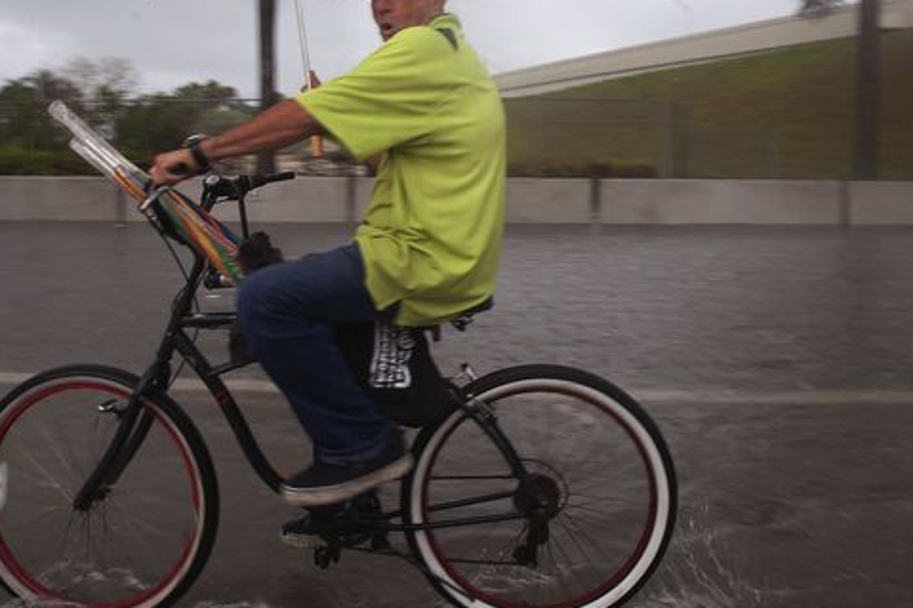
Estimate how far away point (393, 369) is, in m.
2.779
